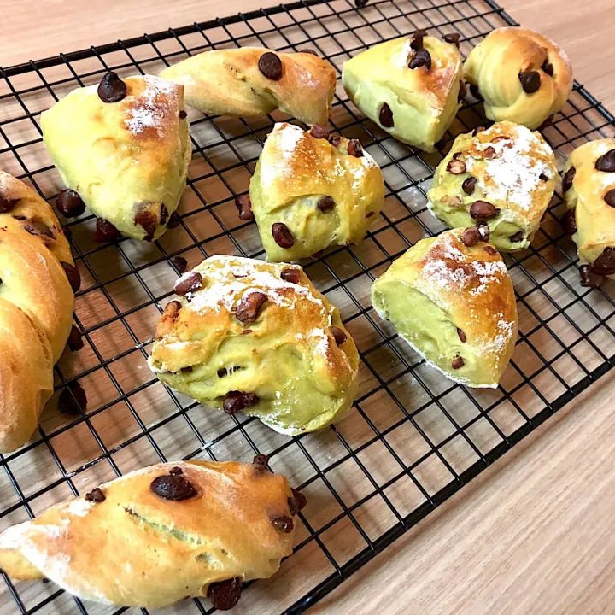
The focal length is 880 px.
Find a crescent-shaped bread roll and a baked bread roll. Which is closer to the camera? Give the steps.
Crescent-shaped bread roll: at (160, 535), depth ≈ 25.4 cm
Baked bread roll: at (257, 345), depth ≈ 28.7 cm
Depths: 25.4 < 28.7
Answer: crescent-shaped bread roll
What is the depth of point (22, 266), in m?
0.279
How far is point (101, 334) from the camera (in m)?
0.310
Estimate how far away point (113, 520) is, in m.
0.255
